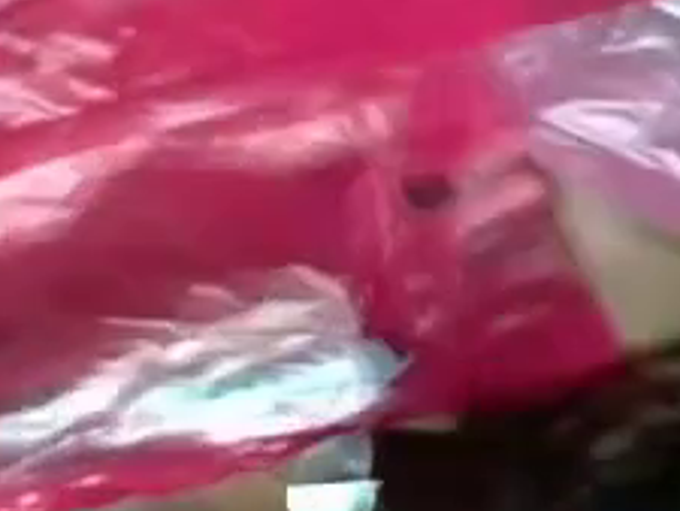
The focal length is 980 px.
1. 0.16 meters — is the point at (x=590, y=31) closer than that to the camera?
Yes
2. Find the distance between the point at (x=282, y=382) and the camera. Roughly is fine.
Roughly 0.09 meters
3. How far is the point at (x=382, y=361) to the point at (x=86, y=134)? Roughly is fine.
Roughly 0.03 meters
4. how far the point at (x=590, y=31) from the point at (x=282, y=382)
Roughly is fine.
Roughly 0.04 meters
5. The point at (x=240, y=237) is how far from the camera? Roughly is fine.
Roughly 0.08 meters
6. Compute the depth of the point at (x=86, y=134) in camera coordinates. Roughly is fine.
Roughly 0.07 meters
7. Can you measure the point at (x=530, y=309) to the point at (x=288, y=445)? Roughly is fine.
Roughly 0.03 meters
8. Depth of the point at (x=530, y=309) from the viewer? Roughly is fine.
Roughly 0.09 meters
